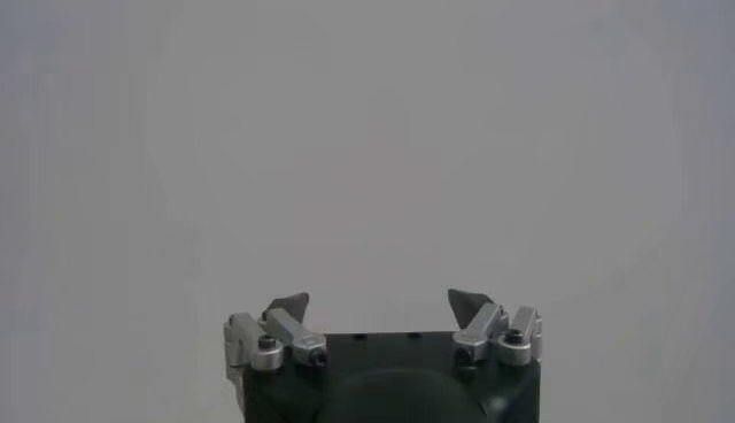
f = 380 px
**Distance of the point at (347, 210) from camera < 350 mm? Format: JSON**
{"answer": false}

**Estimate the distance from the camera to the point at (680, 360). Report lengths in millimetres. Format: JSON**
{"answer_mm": 406}

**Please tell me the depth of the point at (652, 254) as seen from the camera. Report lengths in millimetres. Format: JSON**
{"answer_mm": 414}

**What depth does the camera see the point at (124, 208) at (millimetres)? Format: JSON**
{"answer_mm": 460}

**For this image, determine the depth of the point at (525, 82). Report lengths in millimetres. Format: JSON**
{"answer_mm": 456}

